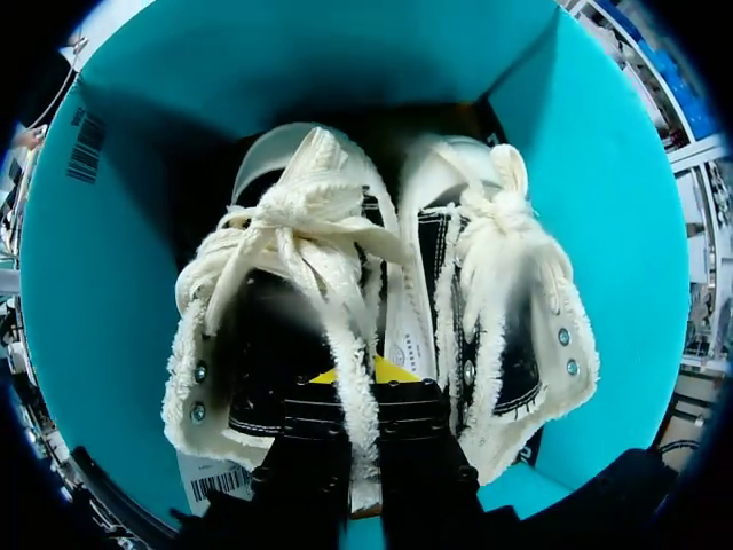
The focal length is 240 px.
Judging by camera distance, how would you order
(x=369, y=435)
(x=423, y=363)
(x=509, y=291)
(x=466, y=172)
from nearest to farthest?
(x=369, y=435)
(x=509, y=291)
(x=466, y=172)
(x=423, y=363)

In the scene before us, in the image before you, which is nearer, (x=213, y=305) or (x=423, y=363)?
(x=213, y=305)

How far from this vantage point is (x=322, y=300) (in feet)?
0.27

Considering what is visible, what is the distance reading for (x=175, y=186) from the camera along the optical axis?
0.13 metres

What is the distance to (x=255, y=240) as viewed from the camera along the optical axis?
80mm

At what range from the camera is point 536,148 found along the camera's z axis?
12.6 cm

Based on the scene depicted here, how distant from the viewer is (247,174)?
0.370 ft

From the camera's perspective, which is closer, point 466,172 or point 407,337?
point 466,172

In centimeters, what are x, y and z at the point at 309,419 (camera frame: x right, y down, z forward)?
(-2.0, 4.9, 6.8)

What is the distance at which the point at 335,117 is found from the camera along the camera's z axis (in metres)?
0.17

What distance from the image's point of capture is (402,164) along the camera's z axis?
0.511 feet

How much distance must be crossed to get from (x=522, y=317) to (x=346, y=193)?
4.55 inches

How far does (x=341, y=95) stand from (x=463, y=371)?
189mm

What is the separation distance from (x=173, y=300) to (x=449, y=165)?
0.18 m

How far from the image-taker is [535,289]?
0.11 meters

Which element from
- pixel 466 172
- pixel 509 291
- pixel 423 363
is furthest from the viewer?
pixel 423 363

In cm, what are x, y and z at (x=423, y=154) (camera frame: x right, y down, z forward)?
(3.2, -7.0, 13.0)

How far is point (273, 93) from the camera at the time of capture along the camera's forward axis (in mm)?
119

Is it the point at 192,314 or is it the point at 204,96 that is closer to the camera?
the point at 192,314

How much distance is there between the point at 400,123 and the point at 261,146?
0.12 metres

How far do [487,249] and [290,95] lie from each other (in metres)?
0.16

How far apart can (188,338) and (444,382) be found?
12.0 centimetres

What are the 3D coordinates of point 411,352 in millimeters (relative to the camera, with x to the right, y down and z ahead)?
(31, 59, 168)
